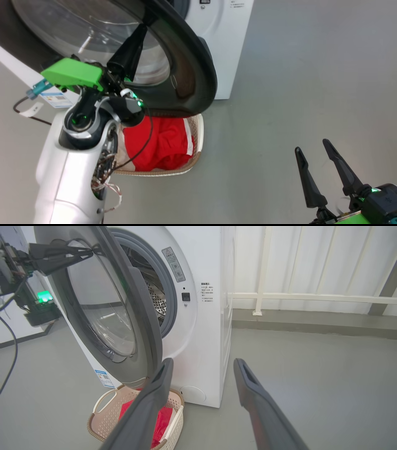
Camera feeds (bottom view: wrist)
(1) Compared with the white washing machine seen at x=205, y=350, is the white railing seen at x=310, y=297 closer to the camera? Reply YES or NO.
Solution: NO
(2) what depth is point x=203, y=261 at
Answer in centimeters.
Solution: 31.1 centimeters
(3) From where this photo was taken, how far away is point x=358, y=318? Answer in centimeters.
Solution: 92.2 centimeters
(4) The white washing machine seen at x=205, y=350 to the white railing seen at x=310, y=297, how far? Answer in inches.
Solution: 35.6 inches
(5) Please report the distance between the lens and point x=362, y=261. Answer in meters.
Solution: 0.797 meters
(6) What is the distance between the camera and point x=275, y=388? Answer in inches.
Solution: 24.5 inches
